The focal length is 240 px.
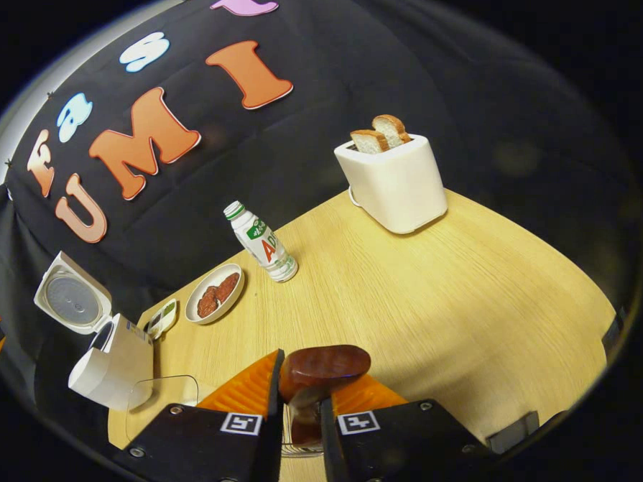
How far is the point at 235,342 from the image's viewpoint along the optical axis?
1.178 feet

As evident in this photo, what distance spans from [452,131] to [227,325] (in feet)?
2.909

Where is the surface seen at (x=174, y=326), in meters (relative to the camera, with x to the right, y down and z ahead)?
(-0.408, 0.272, 0.511)

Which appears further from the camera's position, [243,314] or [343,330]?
[243,314]

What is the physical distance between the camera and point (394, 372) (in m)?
0.205

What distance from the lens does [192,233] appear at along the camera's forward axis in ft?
2.290

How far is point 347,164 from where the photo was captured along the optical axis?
41.0cm

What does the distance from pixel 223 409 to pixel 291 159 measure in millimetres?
665

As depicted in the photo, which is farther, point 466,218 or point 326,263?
point 326,263

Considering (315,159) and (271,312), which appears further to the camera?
(315,159)

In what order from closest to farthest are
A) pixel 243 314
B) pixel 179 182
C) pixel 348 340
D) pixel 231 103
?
1. pixel 348 340
2. pixel 243 314
3. pixel 231 103
4. pixel 179 182

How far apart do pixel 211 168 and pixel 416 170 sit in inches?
21.88

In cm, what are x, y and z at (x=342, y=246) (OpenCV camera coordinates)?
(4.2, 1.1, 45.8)

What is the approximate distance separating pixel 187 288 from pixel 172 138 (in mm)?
561

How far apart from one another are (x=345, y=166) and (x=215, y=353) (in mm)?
482

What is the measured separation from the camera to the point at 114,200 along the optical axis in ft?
1.818

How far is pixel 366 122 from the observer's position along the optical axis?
594 mm

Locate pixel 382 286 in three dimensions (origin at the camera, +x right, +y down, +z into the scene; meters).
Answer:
(0.090, 0.075, 0.322)

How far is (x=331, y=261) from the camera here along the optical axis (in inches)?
17.04

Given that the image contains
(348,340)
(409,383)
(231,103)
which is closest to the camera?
(409,383)

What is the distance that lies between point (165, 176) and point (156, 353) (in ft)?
1.968

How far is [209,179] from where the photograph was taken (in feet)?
1.998

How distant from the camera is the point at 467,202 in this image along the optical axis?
0.369 m
